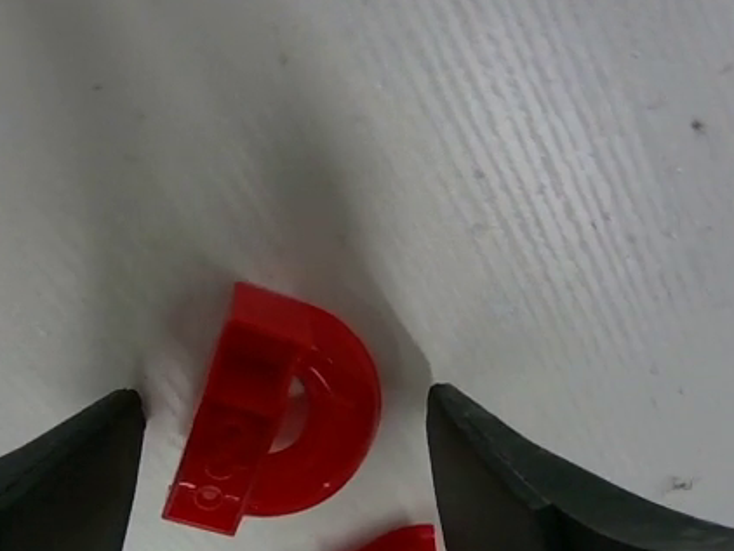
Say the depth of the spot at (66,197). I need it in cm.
13.1
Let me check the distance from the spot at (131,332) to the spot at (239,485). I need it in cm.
4.0
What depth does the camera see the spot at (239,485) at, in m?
0.136
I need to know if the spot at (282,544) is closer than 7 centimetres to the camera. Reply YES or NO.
NO
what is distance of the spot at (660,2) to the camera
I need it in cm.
13.3
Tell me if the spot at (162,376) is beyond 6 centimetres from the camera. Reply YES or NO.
YES
